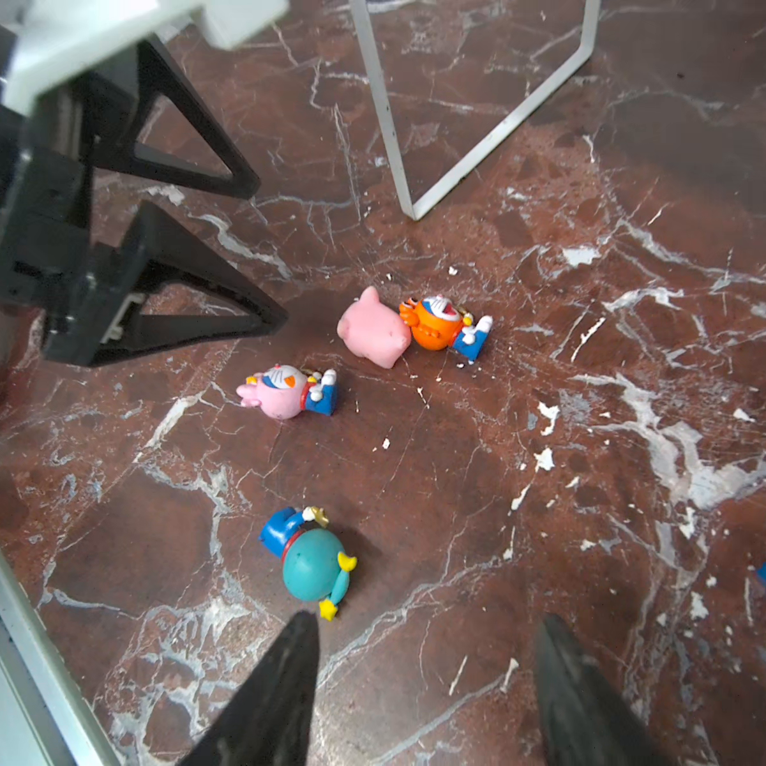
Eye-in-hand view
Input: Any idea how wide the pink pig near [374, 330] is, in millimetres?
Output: I'd estimate 41 mm.
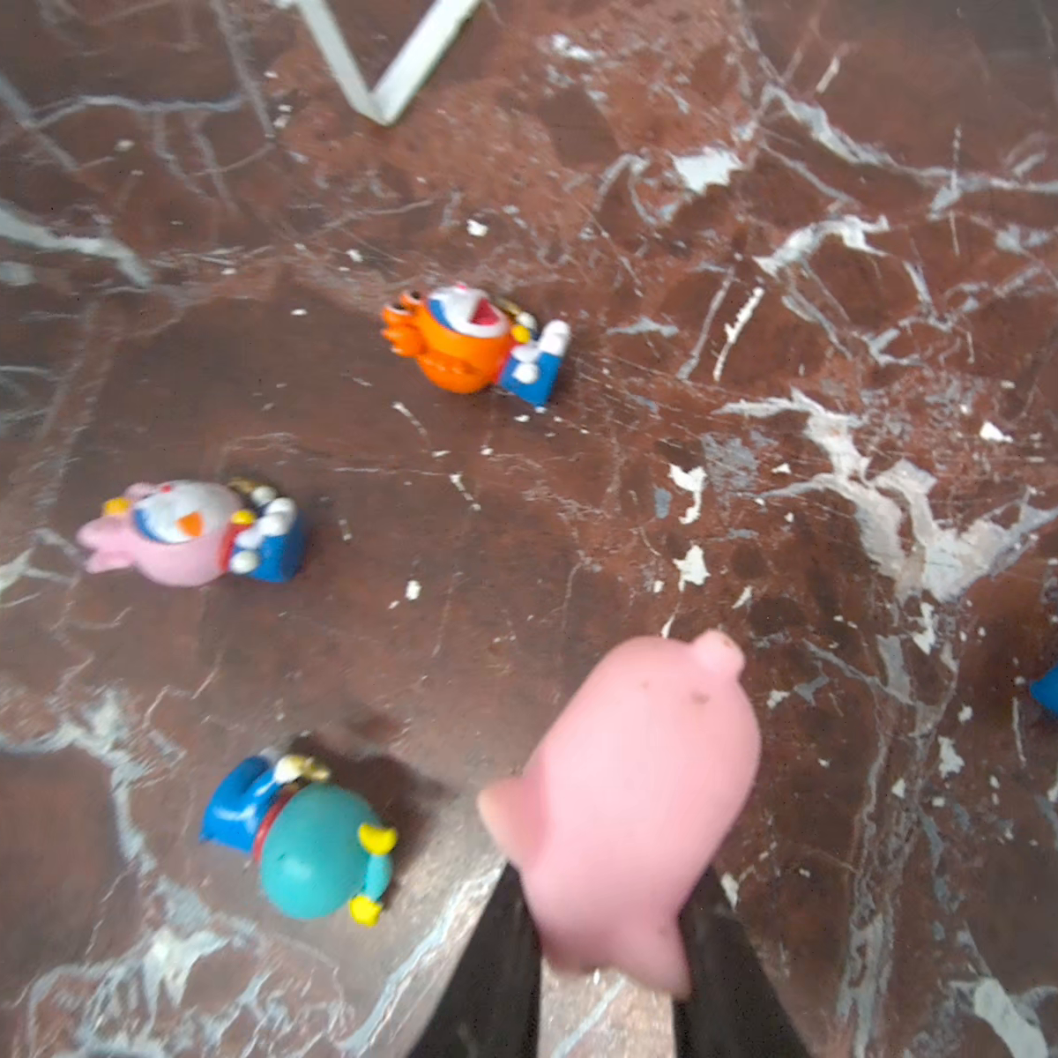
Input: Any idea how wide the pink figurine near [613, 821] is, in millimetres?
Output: I'd estimate 29 mm.
